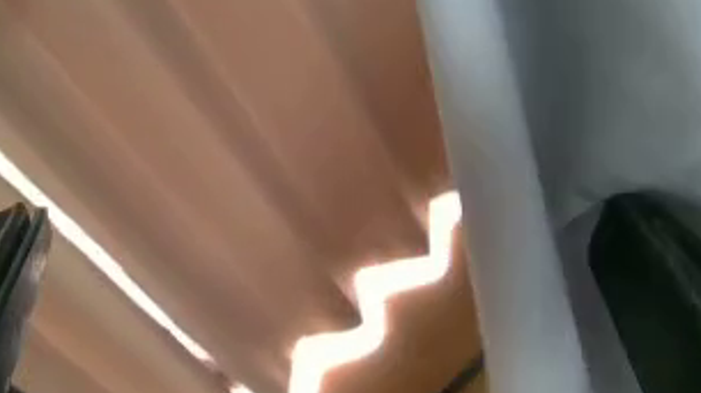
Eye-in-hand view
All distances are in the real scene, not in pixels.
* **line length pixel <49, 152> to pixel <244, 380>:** 514 mm
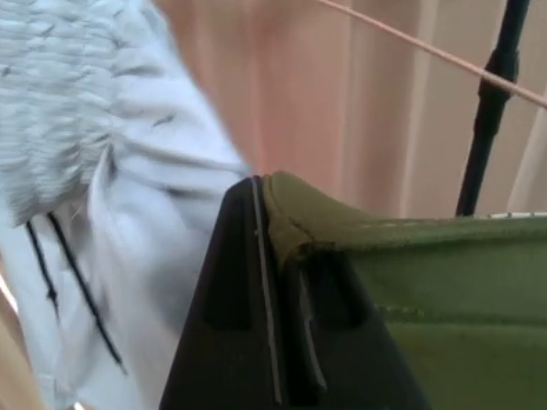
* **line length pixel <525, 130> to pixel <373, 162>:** 381 mm
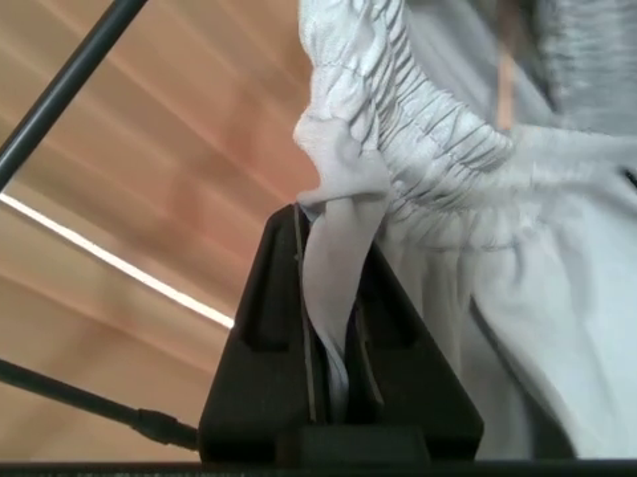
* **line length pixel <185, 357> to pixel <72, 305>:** 239 mm
